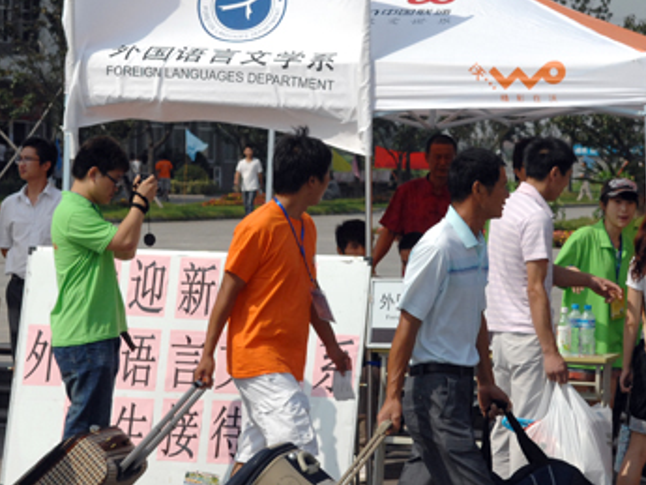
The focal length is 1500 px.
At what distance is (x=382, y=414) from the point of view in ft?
18.3

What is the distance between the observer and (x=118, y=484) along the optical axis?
20.6 ft

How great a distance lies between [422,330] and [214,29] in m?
3.25

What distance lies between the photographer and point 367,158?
27.3 feet

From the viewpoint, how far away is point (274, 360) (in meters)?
6.18

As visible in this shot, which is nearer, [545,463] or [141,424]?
[545,463]

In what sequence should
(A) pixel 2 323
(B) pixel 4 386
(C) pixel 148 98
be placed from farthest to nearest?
(A) pixel 2 323 → (B) pixel 4 386 → (C) pixel 148 98

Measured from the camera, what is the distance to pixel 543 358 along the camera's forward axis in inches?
269

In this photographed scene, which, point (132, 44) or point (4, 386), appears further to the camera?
point (4, 386)

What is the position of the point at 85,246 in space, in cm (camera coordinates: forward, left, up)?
(702, 111, -2)

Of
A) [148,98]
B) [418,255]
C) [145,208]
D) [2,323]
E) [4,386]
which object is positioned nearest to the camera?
[418,255]

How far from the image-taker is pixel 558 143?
23.6 ft

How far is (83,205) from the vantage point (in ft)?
23.3

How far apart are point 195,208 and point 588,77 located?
3180 centimetres

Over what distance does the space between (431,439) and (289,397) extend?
2.69 feet

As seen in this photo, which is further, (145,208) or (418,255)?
(145,208)

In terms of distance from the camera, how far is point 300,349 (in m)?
6.31

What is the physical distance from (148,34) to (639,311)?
306 cm

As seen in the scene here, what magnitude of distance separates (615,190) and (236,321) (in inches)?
104

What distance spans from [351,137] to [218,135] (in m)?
50.7

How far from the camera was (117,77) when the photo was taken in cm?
827

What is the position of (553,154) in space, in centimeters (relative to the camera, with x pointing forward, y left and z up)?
(710, -108, 41)

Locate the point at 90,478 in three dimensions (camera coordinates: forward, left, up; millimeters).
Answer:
(6225, 967, -983)
